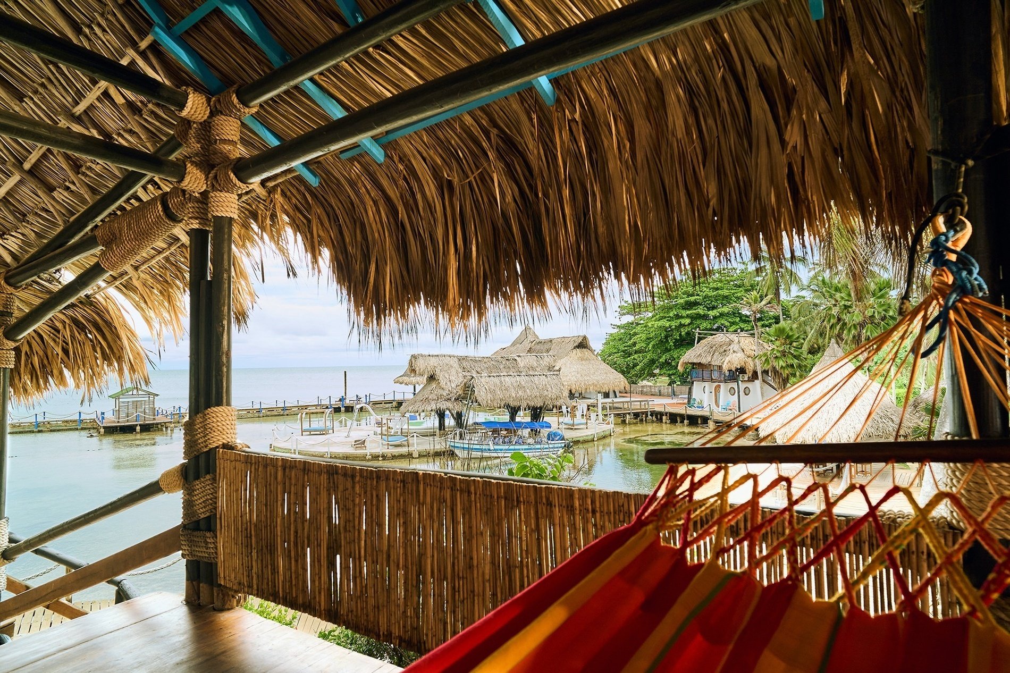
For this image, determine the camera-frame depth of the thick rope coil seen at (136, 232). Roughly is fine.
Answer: 250 centimetres
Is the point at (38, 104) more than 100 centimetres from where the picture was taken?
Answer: yes
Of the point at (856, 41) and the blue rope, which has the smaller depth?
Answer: the blue rope
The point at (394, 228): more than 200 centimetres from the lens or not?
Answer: yes
